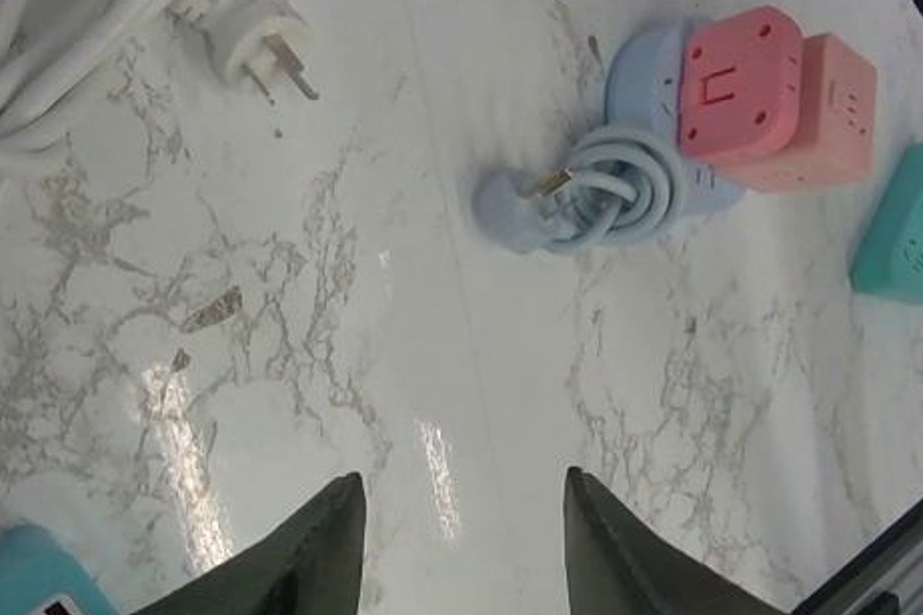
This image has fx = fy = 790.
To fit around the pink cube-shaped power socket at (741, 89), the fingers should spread 55 mm.
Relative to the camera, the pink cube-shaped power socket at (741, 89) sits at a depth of 361 mm.
